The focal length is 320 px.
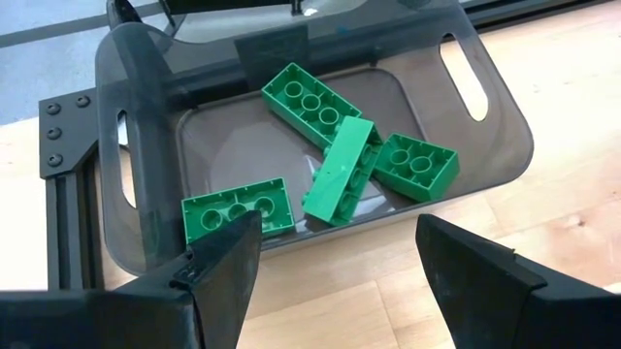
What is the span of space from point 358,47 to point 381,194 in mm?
110

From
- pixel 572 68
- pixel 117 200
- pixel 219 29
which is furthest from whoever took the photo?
pixel 219 29

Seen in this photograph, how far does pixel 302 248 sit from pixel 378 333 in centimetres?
7.0

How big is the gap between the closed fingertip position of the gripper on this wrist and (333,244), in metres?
0.104

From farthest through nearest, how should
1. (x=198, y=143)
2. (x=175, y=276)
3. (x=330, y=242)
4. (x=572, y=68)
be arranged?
1. (x=572, y=68)
2. (x=198, y=143)
3. (x=330, y=242)
4. (x=175, y=276)

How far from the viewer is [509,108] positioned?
152 mm

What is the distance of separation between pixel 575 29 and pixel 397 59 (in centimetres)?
16.2

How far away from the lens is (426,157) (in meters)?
0.197

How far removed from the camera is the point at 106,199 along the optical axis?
0.141 metres

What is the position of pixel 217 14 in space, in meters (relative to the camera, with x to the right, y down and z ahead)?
(-0.406, -0.699, 1.330)

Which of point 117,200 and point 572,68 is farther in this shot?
point 572,68

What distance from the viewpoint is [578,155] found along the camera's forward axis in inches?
9.02

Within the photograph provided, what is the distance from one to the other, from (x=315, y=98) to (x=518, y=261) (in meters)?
0.169

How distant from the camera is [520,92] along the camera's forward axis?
0.811 ft

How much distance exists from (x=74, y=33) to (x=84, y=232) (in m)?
1.538

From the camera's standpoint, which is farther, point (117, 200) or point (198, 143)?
point (198, 143)

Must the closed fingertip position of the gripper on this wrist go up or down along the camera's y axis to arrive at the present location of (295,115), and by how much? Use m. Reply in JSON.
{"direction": "up", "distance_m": 0.061}

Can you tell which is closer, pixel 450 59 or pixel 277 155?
pixel 277 155

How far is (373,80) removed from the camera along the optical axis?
0.251 m

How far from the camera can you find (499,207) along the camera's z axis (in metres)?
0.217

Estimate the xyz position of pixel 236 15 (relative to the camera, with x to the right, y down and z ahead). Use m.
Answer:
(-0.326, -0.687, 1.325)

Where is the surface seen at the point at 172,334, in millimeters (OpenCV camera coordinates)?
(-24, 27, 53)

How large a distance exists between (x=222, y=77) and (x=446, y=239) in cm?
19.3

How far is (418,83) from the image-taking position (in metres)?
0.236

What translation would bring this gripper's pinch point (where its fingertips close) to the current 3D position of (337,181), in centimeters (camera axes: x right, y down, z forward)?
(0.4, -1.7, 7.3)

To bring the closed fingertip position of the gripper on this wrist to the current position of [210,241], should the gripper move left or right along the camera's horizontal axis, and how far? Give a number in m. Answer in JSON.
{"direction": "left", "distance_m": 0.037}

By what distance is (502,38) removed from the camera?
265 millimetres
